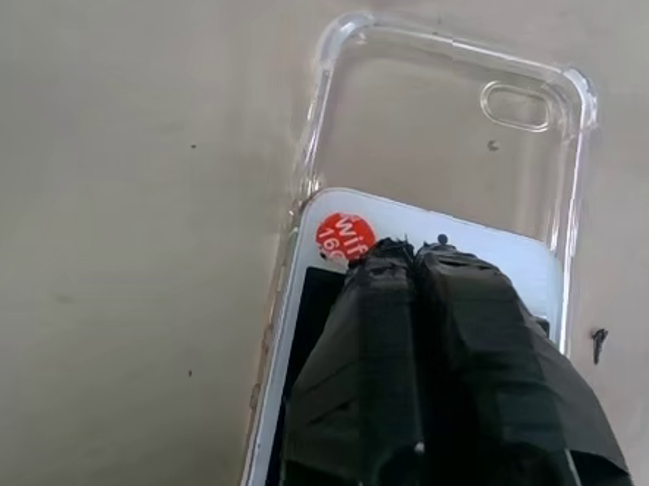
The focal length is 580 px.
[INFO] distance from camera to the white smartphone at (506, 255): 107 mm.
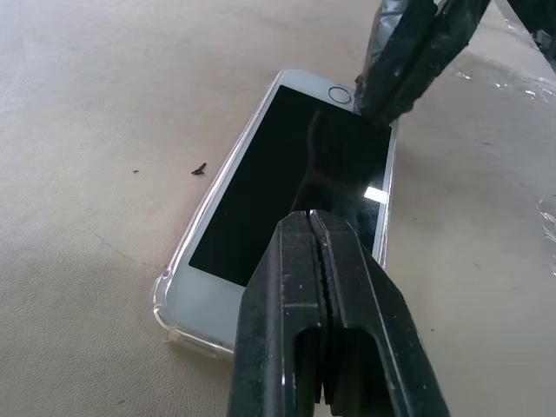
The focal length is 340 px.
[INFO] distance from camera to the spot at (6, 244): 92 mm.
